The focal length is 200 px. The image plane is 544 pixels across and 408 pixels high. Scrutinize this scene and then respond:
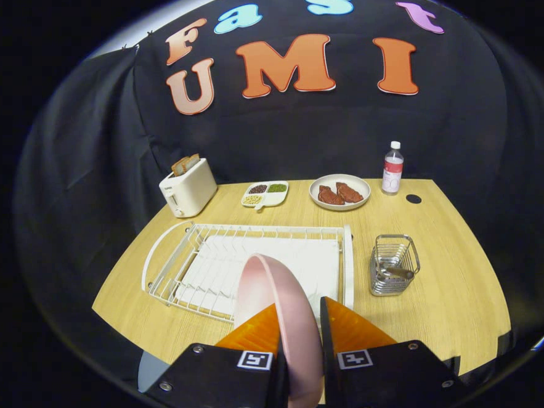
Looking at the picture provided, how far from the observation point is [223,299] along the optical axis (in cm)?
35.6

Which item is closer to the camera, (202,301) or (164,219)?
(202,301)

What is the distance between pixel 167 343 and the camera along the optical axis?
27.3cm

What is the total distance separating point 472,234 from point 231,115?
92.2 centimetres

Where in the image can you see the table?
(458,307)

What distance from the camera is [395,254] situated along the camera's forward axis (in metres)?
0.320

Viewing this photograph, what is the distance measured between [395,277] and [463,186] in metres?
0.741

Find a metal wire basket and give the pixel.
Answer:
(392,264)

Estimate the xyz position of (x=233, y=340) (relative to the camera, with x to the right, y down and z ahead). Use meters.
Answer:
(-0.024, 0.079, 0.080)

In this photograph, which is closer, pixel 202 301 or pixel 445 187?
pixel 202 301

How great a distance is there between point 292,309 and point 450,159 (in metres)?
0.857

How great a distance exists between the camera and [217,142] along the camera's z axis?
817 mm

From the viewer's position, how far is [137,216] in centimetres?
90.6

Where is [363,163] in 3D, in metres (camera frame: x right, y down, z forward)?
(0.336, -0.182, 0.685)

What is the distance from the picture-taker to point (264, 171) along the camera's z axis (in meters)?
0.839

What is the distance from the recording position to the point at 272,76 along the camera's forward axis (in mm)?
582

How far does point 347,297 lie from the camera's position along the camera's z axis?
0.682 feet

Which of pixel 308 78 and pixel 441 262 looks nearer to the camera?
pixel 441 262

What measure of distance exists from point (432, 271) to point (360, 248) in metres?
0.175

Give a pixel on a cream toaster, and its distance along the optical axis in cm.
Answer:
[188,188], 62.1 cm

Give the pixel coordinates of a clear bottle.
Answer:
[392, 167]

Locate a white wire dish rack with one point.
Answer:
[199, 264]
